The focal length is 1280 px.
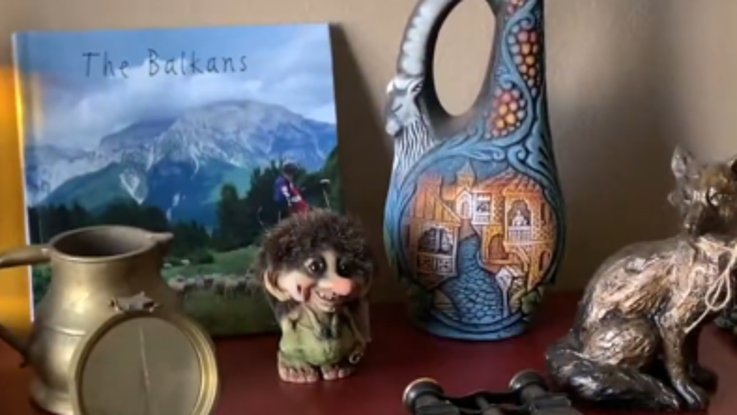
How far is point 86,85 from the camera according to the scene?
3.12 ft

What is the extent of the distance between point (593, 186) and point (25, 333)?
48cm

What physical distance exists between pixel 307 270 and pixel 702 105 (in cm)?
42

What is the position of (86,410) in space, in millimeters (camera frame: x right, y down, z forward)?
(-159, 115, 719)

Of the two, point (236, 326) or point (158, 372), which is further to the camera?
point (236, 326)

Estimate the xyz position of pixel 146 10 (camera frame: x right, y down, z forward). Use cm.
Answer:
(-17, -15, 97)

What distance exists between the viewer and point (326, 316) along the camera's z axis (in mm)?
862

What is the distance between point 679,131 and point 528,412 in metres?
0.37

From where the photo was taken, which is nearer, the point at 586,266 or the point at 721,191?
the point at 721,191

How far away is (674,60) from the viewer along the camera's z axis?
3.51 feet

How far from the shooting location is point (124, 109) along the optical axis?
0.96 m

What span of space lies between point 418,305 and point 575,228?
0.20 meters

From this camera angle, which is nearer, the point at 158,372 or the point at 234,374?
the point at 158,372

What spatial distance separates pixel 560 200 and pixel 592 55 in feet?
0.58

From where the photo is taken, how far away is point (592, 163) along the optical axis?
1.08 meters

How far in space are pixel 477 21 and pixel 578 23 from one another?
3.4 inches

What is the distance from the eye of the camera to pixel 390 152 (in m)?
1.04

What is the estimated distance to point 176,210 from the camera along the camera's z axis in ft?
3.19

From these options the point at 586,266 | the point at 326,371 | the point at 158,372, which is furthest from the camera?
the point at 586,266

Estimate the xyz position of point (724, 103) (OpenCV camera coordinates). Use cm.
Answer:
(30, -9, 108)

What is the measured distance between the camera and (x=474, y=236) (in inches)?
36.0

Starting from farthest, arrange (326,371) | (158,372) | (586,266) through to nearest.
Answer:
1. (586,266)
2. (326,371)
3. (158,372)

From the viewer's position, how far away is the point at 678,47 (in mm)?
1066
